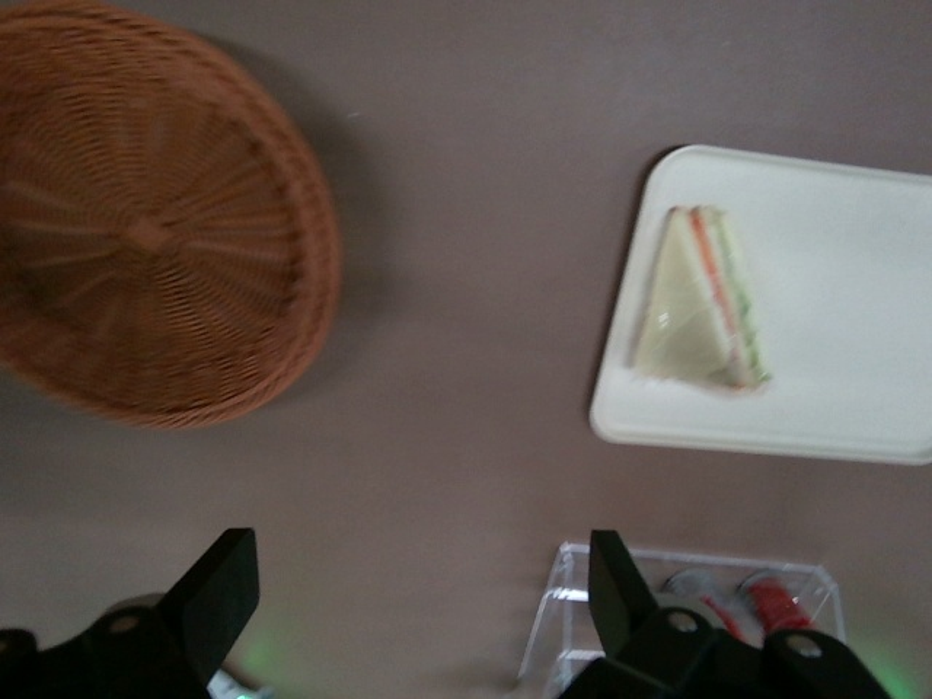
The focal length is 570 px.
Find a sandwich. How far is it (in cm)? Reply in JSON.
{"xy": [701, 299], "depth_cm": 45.6}
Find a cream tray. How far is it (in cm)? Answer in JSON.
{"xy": [854, 278], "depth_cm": 48.0}
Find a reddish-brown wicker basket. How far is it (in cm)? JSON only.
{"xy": [146, 235], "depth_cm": 42.7}
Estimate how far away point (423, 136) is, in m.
0.416
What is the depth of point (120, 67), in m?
0.374
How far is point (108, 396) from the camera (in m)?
0.451
